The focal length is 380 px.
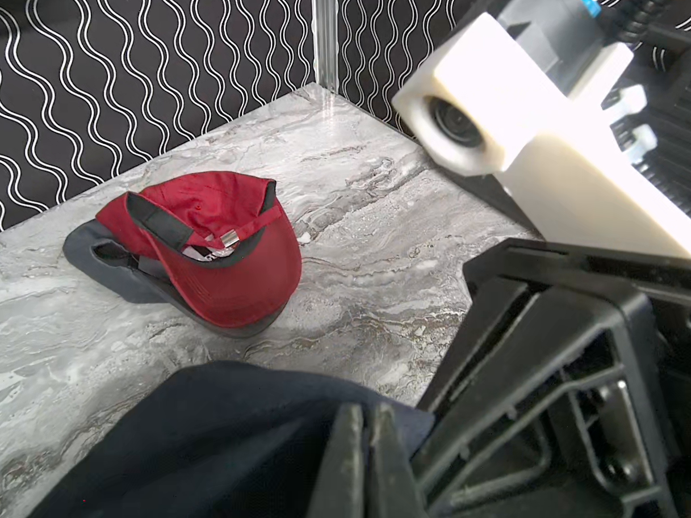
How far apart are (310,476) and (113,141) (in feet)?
2.148

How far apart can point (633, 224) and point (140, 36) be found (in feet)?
2.165

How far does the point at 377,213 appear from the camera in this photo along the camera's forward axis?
1.921 feet

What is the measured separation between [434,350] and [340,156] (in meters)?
0.359

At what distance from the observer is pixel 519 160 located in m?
0.108

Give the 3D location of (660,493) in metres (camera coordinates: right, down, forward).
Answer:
(0.082, 0.057, 0.101)

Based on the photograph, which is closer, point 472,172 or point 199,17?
point 472,172

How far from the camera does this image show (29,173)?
21.83 inches

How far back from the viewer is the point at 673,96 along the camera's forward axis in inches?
13.52

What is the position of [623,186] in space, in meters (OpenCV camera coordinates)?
(0.075, -0.018, 0.097)

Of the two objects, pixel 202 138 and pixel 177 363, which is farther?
pixel 202 138

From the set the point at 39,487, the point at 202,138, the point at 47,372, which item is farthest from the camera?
the point at 202,138

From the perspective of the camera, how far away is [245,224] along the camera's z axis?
20.61 inches

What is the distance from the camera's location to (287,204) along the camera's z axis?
1.946ft

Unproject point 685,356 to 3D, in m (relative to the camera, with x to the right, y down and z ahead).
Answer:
(0.091, 0.024, 0.099)

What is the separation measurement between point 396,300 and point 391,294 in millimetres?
10

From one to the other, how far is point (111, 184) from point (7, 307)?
20.9 centimetres

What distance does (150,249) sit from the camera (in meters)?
0.439

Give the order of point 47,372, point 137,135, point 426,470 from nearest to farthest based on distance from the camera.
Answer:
point 426,470, point 47,372, point 137,135

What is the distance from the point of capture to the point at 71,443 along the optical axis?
40.5 centimetres

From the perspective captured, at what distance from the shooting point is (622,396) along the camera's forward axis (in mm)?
100

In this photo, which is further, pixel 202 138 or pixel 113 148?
pixel 202 138

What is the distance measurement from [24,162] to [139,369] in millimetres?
337
